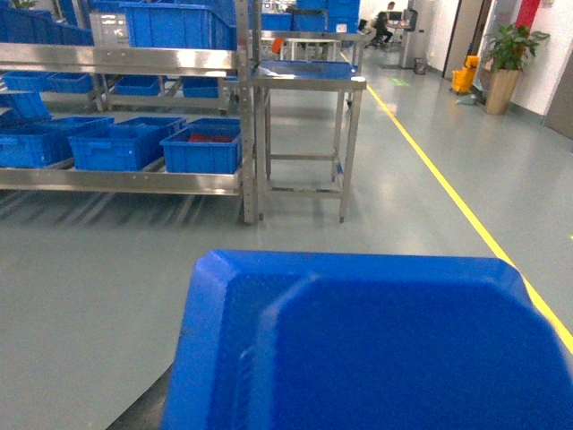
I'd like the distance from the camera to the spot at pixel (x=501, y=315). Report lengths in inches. roughly 2.7 in
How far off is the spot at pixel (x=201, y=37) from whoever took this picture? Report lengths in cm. roughly 143.8 cm
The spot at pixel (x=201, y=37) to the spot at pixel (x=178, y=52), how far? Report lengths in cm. roughly 11.2 cm
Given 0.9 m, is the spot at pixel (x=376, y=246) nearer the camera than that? no
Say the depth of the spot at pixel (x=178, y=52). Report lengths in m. roughly 1.447 m
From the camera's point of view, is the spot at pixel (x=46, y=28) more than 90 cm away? yes
